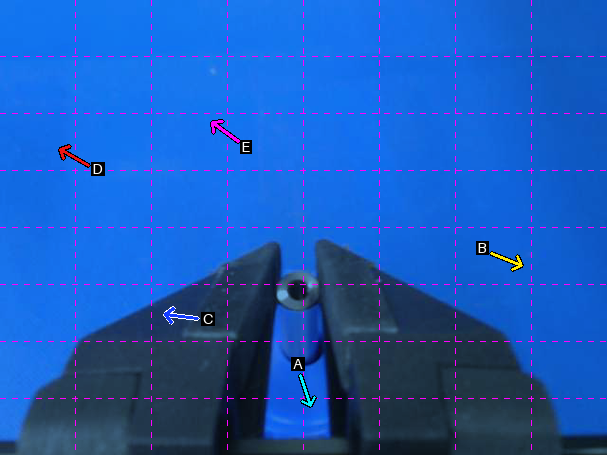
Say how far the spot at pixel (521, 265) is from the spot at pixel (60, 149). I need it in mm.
206 millimetres

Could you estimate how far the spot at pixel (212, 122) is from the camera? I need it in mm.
284 millimetres

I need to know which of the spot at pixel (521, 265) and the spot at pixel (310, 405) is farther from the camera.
the spot at pixel (521, 265)

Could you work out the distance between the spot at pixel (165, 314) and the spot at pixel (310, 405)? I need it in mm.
91 millimetres

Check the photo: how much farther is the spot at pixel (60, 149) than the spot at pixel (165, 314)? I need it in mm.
166 millimetres

